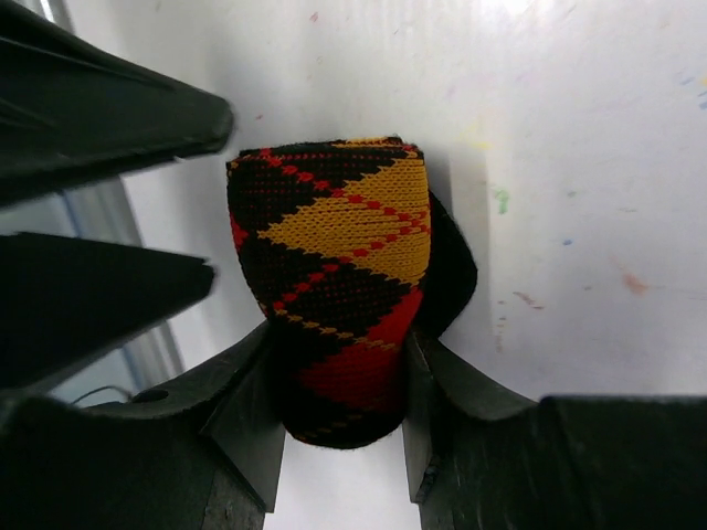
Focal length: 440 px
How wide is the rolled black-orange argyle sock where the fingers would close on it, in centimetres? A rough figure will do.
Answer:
6cm
